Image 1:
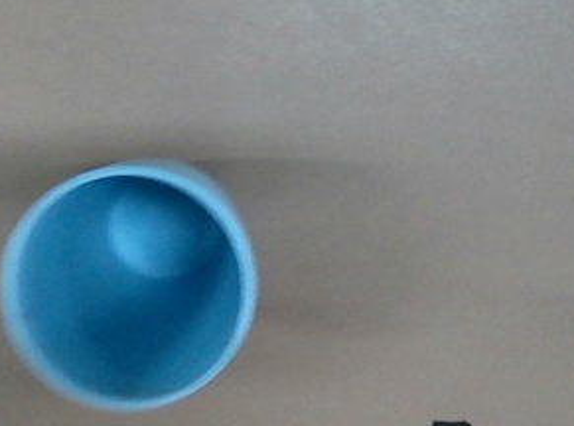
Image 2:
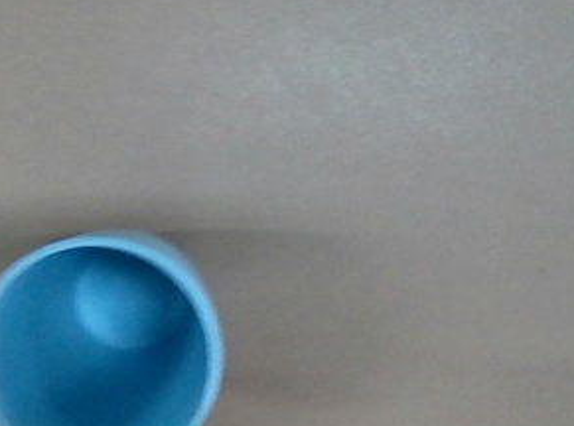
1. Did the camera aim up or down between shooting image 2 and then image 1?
Down.
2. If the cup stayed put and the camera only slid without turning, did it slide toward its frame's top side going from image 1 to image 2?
Yes.
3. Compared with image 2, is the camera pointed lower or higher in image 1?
Lower.
